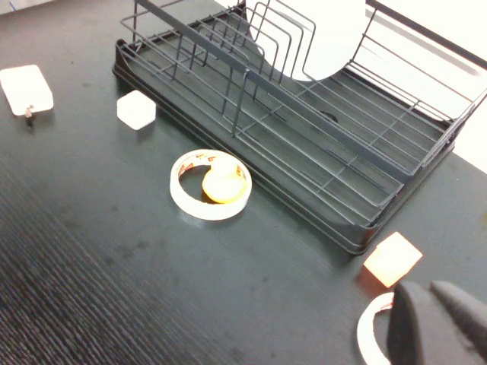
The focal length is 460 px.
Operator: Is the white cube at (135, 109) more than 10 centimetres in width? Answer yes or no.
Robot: No
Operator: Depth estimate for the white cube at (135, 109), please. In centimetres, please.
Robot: 57.0 centimetres
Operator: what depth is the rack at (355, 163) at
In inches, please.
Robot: 24.8 inches
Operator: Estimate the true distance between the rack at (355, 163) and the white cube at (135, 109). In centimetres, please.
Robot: 29.8 centimetres
